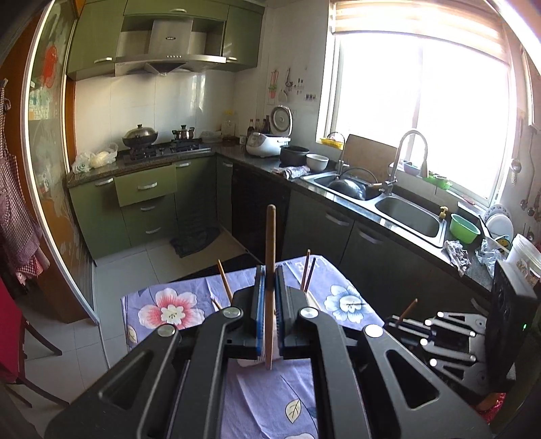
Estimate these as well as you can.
farther from camera: point (204, 57) than the purple floral cloth seen at (169, 311)? yes
Is point (288, 187) or point (319, 106) the nearer one? point (288, 187)
How far is point (391, 146) from where the picture was taken? about 1.108 metres
is point (164, 65) behind point (419, 163) depth-wise yes
How much distance separates the camera from point (270, 150)? about 1.445 metres
Roughly how far is the purple floral cloth seen at (169, 311) from point (391, 146) in the actual scene? about 1.420 metres
